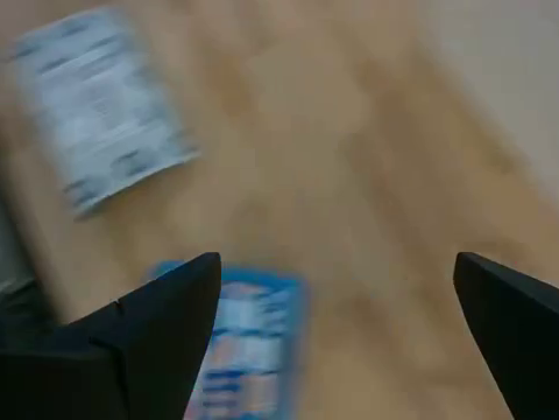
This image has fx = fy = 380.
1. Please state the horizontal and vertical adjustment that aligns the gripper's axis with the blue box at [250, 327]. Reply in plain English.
I'd say 2.5 inches to the left and 5.7 inches down.
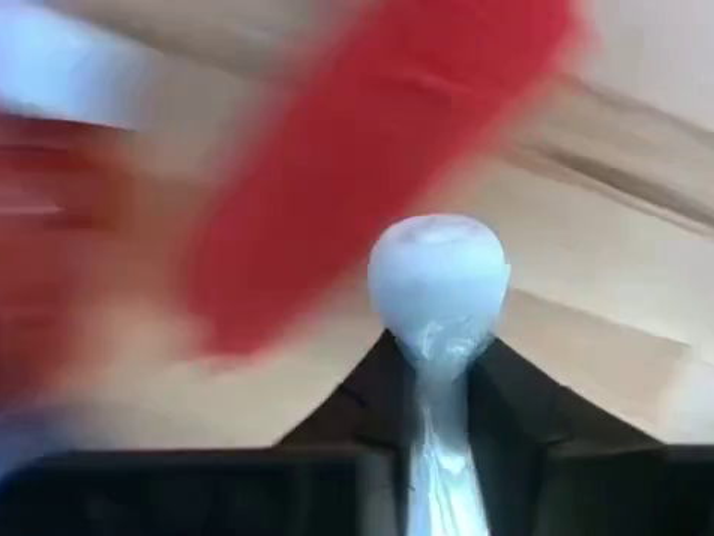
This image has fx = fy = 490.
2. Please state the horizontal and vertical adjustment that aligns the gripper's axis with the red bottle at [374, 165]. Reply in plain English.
I'd say 0.7 inches to the left and 1.4 inches up.
